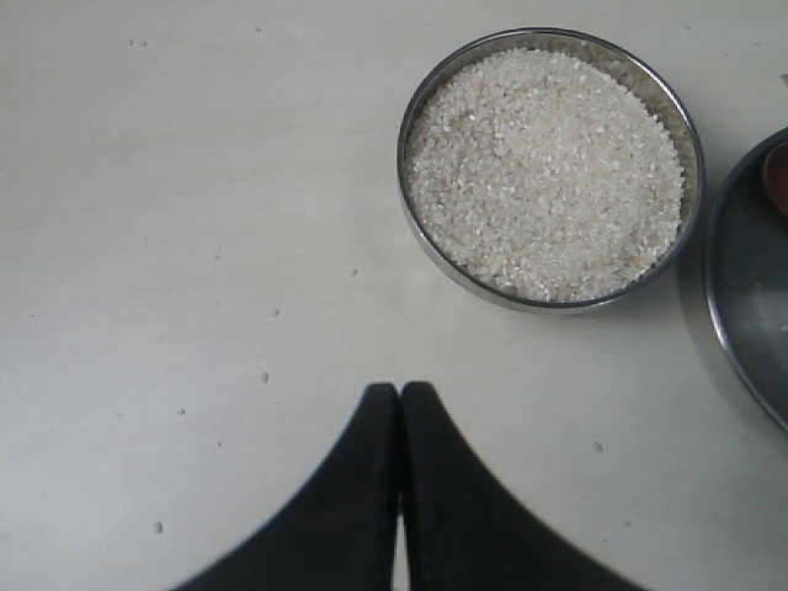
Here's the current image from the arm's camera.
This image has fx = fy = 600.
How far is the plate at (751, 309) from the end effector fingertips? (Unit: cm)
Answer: 26.8 cm
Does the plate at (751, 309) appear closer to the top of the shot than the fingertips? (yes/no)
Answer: yes
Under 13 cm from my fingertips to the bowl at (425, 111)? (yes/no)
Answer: no
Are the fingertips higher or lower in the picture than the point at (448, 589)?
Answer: higher
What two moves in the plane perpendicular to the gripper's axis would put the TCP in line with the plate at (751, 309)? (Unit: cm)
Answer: right 18.3 cm, down 5.9 cm
